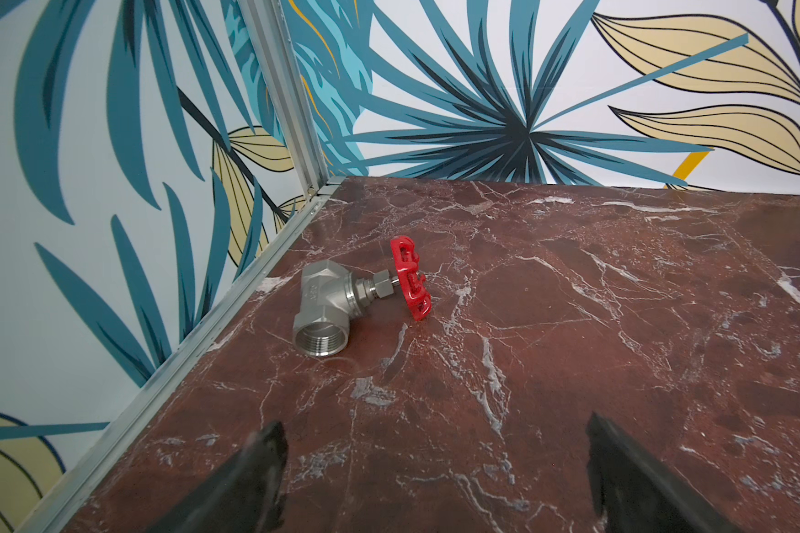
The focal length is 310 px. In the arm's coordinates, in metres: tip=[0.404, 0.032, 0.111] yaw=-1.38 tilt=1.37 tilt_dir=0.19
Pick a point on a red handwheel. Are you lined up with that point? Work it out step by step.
Red handwheel: at (420, 306)
Where the gripper would land if lowered straight down: (440, 526)
Offset right in the image: about -0.014 m
Offset up in the image: about 0.118 m
Image right, in the arm's axes = (cos(yaw), sin(yaw)) = (cos(-1.38), sin(-1.38)) = (0.190, -0.982)
Image up, in the arm's axes = (-sin(yaw), cos(yaw)) = (0.982, 0.190)
Move = offset right * image right + offset up * image up = -0.014 * (0.190, -0.982) + 0.118 * (0.982, 0.190) = (0.113, 0.036) m
New position = tip + move = (0.404, 0.032) + (0.113, 0.036) = (0.517, 0.068) m
Length of the move = sqrt(0.113^2 + 0.036^2) = 0.119 m
Lined up (within 0.02 m)? 0.119 >= 0.02, so no
